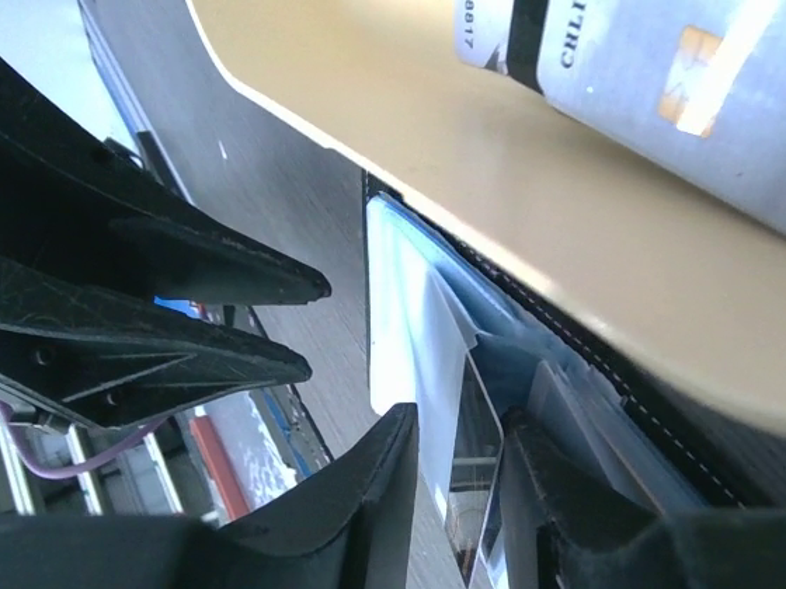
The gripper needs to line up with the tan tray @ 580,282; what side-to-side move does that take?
right by 1.5 cm
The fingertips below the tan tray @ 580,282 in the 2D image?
yes
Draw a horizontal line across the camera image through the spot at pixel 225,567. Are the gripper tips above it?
yes
